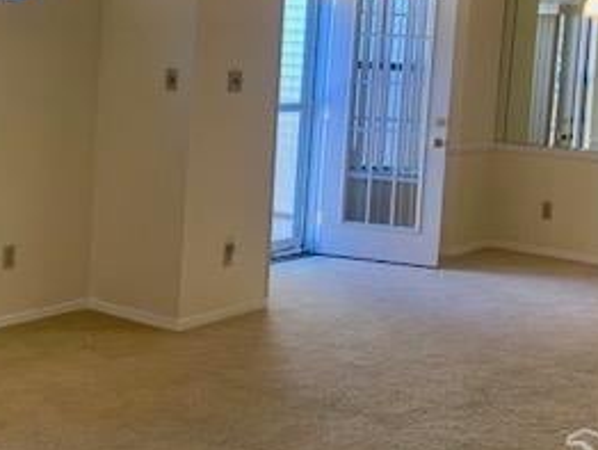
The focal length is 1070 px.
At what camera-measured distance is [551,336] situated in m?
5.77

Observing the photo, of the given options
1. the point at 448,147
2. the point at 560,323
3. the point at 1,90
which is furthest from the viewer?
the point at 448,147

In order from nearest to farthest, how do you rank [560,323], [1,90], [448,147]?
[1,90], [560,323], [448,147]

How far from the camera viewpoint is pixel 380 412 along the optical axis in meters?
4.37

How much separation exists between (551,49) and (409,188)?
1713 mm

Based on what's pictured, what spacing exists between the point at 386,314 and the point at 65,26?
2349mm

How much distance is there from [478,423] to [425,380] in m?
0.55

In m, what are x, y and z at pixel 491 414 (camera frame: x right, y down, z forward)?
(0.76, 0.75, 4.43)

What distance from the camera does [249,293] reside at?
5.91 metres

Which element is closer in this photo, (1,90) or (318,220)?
(1,90)

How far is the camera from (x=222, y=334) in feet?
17.6

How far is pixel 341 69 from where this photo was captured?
24.7 ft

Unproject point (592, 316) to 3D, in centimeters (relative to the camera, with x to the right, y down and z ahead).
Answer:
(167, 51, 631)

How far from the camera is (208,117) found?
5.35 m

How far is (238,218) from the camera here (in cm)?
571

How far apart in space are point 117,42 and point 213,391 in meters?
1.98

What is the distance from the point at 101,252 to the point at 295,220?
2.33 m

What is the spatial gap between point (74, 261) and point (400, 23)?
309 centimetres

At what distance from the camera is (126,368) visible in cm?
470

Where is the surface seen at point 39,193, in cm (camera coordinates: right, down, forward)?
(-130, -16, 531)

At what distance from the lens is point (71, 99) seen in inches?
212

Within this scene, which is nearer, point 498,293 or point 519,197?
point 498,293

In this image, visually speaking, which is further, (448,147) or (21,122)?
(448,147)
